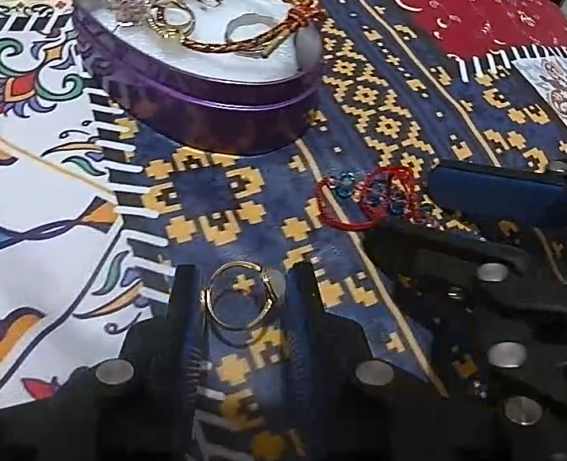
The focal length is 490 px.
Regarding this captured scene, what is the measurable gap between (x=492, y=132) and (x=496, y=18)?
93 millimetres

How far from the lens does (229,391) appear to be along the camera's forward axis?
13.0cm

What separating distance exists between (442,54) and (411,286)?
0.122 metres

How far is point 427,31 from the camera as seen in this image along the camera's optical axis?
21.6cm

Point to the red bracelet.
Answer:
[372,197]

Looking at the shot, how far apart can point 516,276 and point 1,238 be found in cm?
14.6

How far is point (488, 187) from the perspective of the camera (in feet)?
0.505

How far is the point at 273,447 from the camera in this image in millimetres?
124

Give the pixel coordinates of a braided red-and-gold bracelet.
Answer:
(246, 18)

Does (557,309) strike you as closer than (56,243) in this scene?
Yes

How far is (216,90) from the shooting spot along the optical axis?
14.6 cm

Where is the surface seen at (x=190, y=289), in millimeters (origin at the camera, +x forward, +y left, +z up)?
(109, 21, -14)

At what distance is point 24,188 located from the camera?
0.483ft

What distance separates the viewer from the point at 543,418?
7.2 centimetres

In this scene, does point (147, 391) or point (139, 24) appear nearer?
point (147, 391)

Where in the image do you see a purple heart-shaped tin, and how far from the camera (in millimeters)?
(202,42), 160 millimeters

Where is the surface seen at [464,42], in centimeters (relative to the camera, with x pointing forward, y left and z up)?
(21.5, -9.0, 8.9)

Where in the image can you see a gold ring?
[237,293]

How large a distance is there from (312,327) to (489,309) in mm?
42

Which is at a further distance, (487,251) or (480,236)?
(480,236)

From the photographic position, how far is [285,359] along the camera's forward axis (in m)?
0.138
